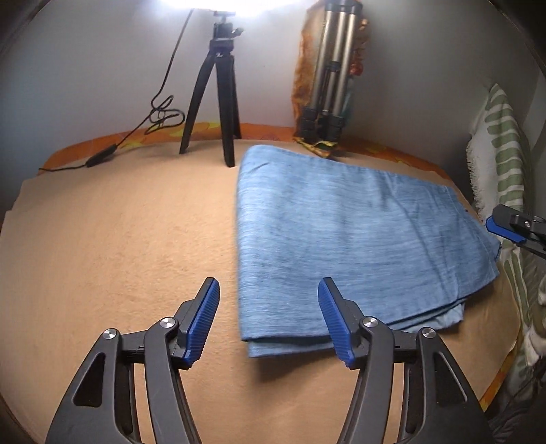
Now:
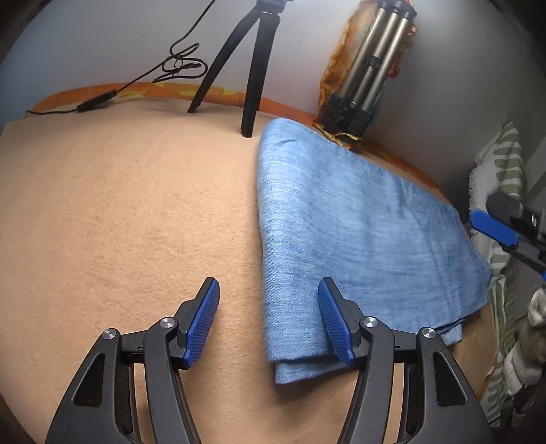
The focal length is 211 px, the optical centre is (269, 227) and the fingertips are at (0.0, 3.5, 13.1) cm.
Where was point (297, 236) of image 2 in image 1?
[263, 247]
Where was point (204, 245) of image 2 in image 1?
[201, 263]
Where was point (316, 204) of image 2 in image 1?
[286, 217]
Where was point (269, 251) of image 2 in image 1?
[240, 261]
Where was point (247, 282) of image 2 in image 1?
[234, 287]
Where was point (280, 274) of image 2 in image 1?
[247, 277]
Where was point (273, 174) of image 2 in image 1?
[245, 199]
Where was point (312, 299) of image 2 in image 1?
[276, 294]
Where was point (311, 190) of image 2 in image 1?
[280, 206]
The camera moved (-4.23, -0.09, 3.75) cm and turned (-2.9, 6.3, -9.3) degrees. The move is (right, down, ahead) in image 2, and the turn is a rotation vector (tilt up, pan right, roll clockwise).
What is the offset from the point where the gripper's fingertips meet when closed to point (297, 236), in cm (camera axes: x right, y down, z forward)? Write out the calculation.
Match in image 1: (263, 247)
Lens distortion: small
Corrected for the turn = (263, 247) rotated by (2.9, -6.3, 9.3) degrees = (237, 233)
Disparity in x = 237 − 297 = -60 px
Pixels from centre = 237 − 269 = -32 px
Depth = (focal length × move right − pixels from centre × move ahead) / disparity = (211 × (-4.23) − (-32) × 3.75) / (-60) = (-892.53 − (-120)) / (-60) = -772.53 / (-60) = 12.9 cm
Right of the camera = (x − centre x) × depth / focal length = (297 − 269) × 12.9 / 211 = 1.7 cm
Down from the camera = (y − centre y) × depth / focal length = (236 − 227) × 12.9 / 211 = 0.6 cm
Offset = (right, down, depth) − fingertips = (1.7, 0.6, 12.9) − (0.0, 3.5, 13.1) = (1.7, -2.9, -0.2) cm
Would closing now pinch that exact spot? no
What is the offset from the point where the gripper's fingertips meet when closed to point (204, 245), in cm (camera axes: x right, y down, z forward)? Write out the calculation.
Match in image 1: (201, 263)
Lens distortion: too large to triangulate
Depth ≈ 14.2 cm
Right of the camera ≈ -4.5 cm
Down from the camera ≈ 1.3 cm
Offset = (right, down, depth) − fingertips = (-4.5, 1.3, 14.2) − (0.0, 3.5, 13.1) = (-4.5, -2.2, 1.1) cm
Would closing now pinch that exact spot? no
